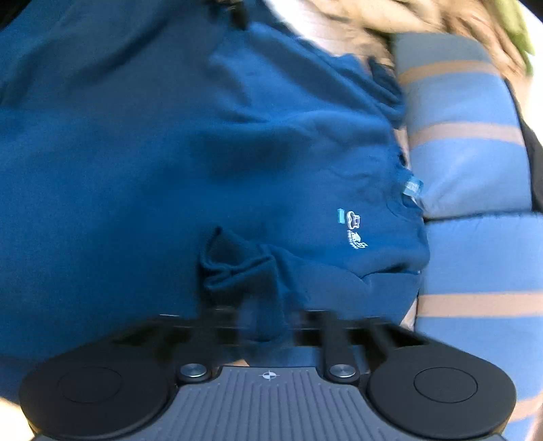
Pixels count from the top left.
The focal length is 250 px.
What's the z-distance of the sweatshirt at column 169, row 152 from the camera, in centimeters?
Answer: 20.2
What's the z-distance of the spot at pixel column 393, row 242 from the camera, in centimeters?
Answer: 35.8
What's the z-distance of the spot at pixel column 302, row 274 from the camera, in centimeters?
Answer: 23.6
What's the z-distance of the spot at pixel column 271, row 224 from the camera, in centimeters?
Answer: 25.7
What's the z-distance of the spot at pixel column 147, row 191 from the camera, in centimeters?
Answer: 18.6
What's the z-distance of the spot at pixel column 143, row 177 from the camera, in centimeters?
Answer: 18.5
